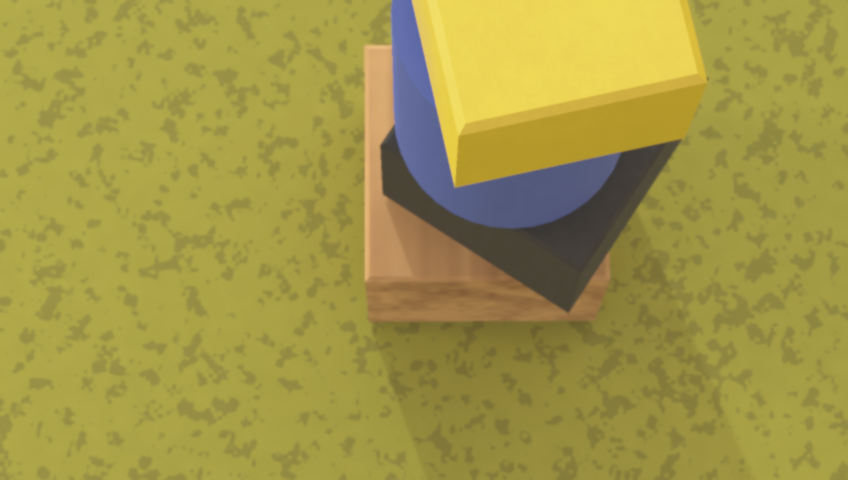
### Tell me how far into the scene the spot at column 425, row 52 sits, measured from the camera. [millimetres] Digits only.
421

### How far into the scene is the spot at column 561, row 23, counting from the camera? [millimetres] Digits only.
390

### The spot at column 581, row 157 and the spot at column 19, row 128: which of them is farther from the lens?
spot at column 19, row 128

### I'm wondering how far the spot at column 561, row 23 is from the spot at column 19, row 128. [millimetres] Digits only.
221

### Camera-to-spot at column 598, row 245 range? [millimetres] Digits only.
488

